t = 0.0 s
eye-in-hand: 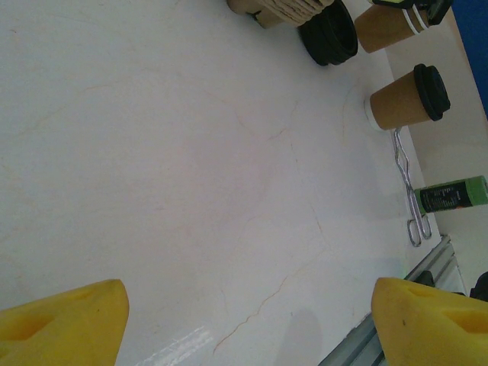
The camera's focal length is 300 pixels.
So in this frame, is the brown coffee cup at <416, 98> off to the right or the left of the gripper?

right

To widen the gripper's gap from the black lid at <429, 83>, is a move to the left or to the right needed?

left

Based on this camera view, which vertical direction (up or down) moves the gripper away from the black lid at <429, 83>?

down

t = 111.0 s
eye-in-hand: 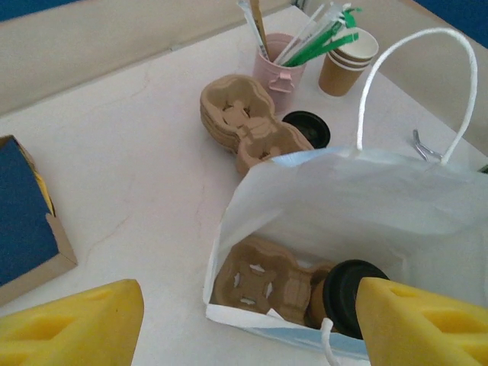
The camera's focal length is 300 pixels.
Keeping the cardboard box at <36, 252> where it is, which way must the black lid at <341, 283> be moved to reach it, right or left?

left

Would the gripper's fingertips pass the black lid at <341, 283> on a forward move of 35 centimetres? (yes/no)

yes

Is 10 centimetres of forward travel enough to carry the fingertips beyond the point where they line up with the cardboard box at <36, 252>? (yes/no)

no

